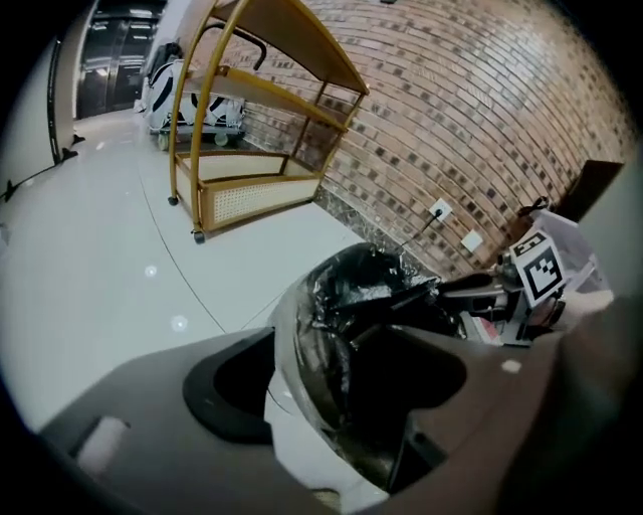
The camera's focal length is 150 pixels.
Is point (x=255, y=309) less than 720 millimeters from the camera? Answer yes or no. yes
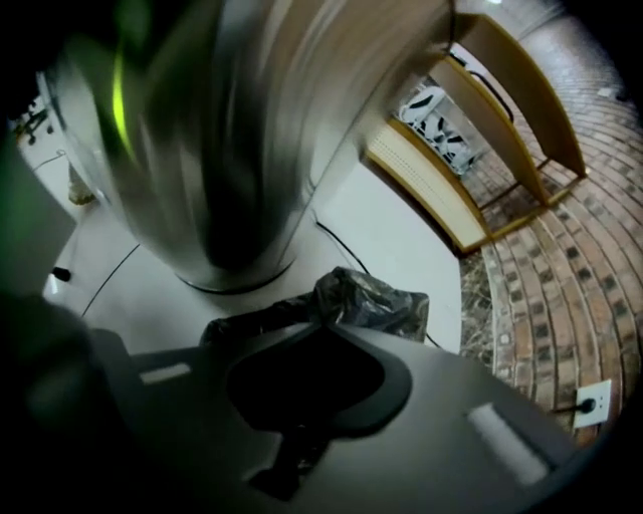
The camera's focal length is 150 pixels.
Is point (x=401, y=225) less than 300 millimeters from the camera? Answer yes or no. no
